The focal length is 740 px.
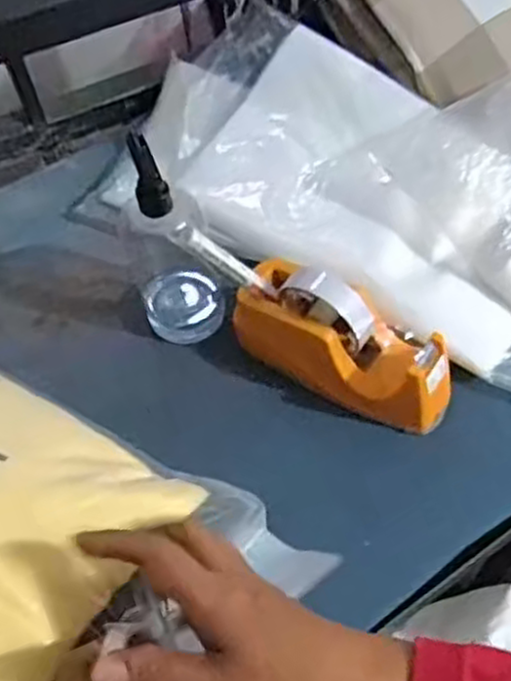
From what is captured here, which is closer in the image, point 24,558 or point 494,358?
point 24,558

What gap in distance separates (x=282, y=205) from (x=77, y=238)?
20.9 centimetres

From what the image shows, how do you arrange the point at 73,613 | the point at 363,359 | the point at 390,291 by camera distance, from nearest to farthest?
the point at 73,613 < the point at 363,359 < the point at 390,291

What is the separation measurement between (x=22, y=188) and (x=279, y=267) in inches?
12.95

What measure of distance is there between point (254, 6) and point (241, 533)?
583 millimetres

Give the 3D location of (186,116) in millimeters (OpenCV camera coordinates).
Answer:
(-67, -223, 787)

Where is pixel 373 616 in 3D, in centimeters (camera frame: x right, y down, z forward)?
(9.2, 21.8, 56.2)

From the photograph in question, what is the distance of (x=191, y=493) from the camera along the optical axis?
46.5cm

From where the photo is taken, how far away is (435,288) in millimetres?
683

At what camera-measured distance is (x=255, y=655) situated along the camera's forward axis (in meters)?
0.31

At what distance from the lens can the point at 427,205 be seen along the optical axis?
68.5cm

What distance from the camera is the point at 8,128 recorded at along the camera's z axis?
841 millimetres

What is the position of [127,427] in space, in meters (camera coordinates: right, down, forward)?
(-0.114, 0.079, 0.676)

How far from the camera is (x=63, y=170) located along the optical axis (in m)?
0.84

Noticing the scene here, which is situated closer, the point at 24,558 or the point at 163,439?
the point at 24,558

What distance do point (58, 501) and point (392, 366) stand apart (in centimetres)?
29.8

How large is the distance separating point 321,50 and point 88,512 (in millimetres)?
557

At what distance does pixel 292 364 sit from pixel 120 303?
18.9 cm

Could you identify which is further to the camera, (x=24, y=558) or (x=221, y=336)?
(x=221, y=336)

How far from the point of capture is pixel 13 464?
448mm

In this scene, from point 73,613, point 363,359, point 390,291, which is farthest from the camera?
point 390,291

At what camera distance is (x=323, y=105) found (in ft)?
2.54

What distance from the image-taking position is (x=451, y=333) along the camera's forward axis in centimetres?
67.3
